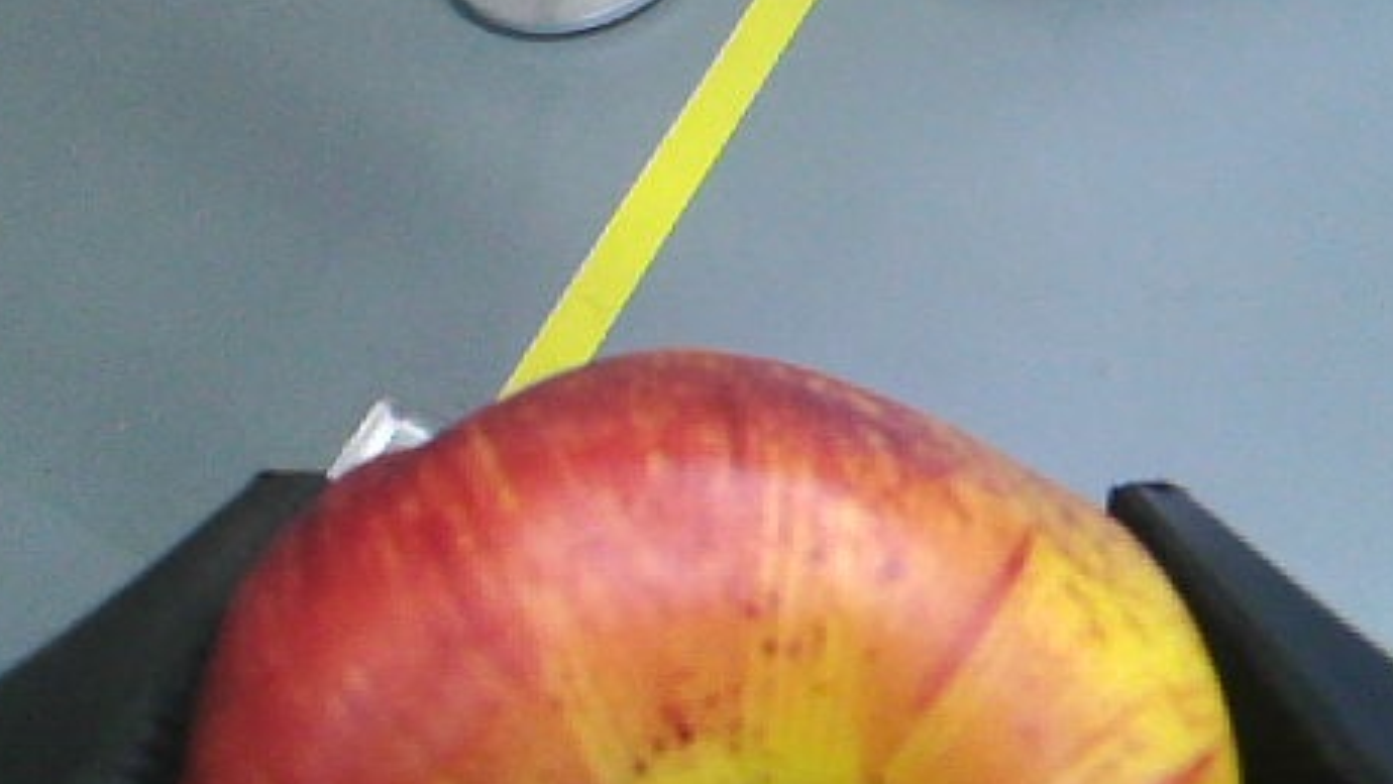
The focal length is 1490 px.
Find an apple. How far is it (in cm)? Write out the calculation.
Position in the image: (707, 670)
Opposite edges: (210, 668), (1209, 668)
Apparent span = 1209 - 210 = 999 px
Real span ≈ 6.2 cm
Distance from the camera = focal length * real span / apparent span = 1490 * 6.2 / 999 = 9.2 cm
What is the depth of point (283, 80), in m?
1.474
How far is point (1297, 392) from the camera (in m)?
1.121
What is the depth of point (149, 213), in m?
1.423
